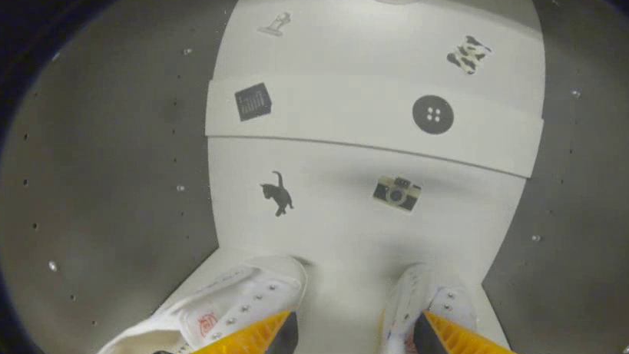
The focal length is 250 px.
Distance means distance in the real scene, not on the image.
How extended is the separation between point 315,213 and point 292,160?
0.063m

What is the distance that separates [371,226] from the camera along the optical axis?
0.226 meters

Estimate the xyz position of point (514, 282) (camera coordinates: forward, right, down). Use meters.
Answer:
(0.154, 0.187, 0.107)

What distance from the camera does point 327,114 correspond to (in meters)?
0.209

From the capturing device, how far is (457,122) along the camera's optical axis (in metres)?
0.181

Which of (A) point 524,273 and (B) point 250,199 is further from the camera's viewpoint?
(B) point 250,199

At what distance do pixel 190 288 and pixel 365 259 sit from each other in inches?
7.57

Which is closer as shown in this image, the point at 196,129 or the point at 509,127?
the point at 509,127

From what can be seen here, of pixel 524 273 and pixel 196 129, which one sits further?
pixel 196 129

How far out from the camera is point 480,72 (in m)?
0.162

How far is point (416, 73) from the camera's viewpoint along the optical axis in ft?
0.588

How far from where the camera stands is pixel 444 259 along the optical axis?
216 mm

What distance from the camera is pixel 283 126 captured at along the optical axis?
221 millimetres

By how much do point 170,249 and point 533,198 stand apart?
0.356 m

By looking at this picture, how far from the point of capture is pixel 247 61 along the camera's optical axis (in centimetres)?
21.1

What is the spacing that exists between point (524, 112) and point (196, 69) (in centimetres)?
31.0

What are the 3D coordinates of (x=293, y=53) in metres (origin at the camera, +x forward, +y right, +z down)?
(0.200, -0.024, -0.132)

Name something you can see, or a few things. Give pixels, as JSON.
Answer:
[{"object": "open shoe cabinet", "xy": [111, 193]}]
